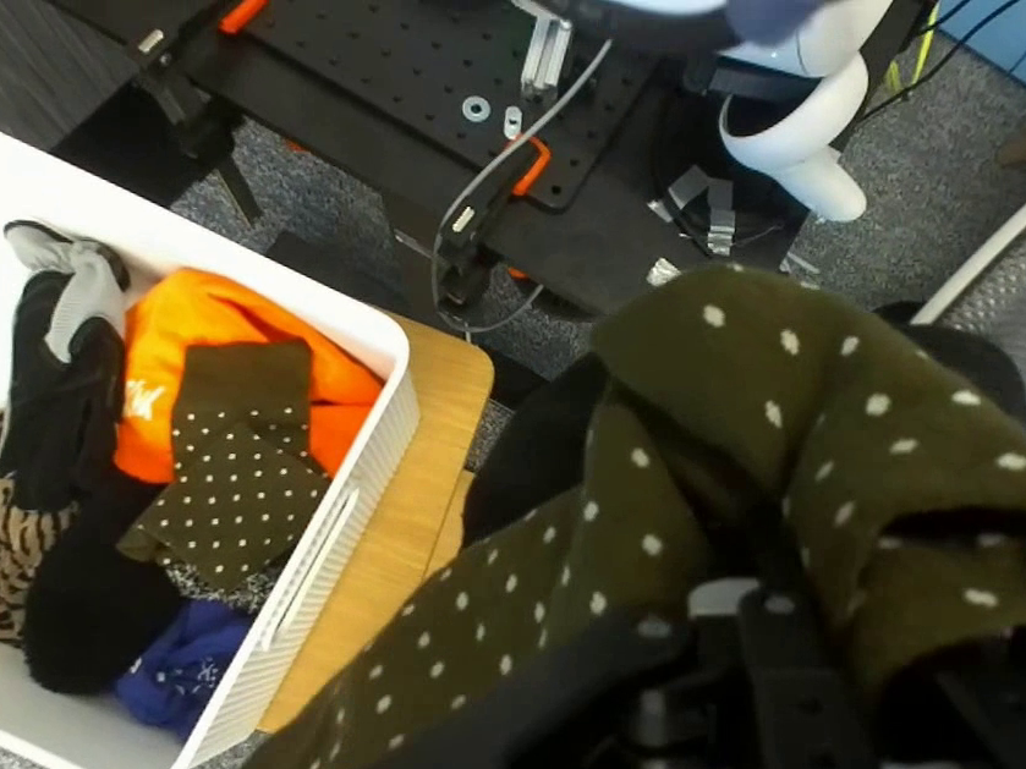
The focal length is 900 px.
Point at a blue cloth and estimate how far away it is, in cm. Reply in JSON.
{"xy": [169, 682], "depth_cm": 56.2}
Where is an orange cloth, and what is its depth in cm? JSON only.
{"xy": [196, 309], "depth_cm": 60.8}
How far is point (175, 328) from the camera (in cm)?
61.1
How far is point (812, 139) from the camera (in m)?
0.537
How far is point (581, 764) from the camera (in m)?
0.115
